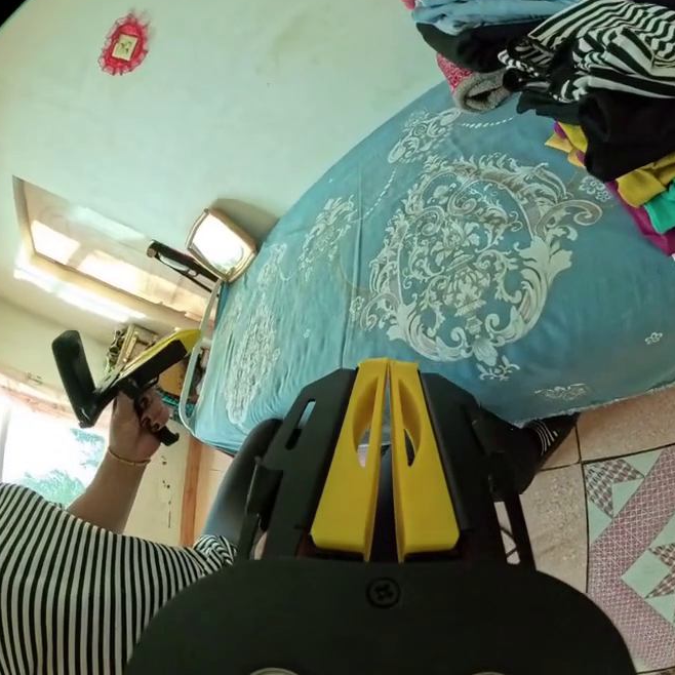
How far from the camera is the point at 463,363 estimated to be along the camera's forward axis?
0.351m

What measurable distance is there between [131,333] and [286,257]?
2.284m

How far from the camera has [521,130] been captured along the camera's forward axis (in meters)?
0.397

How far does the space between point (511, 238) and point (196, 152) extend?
139.5 centimetres

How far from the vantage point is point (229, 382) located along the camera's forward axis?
1.121m

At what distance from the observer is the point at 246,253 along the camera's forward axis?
5.073ft

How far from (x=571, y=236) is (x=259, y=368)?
2.826 ft

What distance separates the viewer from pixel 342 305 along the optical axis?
631 millimetres

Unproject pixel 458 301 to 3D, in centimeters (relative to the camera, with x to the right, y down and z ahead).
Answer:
(16.7, -5.4, 37.9)

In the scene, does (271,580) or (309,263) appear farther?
(309,263)

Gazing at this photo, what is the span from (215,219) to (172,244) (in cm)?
49.7

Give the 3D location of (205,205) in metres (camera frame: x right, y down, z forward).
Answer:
(-0.717, -0.703, 1.399)

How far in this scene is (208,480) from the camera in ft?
9.656

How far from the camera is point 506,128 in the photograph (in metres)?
0.433

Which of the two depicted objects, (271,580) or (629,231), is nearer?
(271,580)

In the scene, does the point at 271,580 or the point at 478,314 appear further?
the point at 478,314

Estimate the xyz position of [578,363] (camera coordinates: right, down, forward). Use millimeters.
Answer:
(289, 25, 268)

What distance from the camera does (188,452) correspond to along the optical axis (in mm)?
3216

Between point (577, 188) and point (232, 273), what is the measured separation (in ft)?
5.613

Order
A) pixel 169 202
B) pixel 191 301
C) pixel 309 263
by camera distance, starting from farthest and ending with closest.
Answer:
pixel 191 301 → pixel 169 202 → pixel 309 263

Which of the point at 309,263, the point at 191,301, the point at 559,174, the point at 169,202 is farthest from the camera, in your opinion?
the point at 191,301

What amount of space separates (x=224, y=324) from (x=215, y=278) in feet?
1.560

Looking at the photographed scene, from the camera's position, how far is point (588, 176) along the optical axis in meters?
0.263
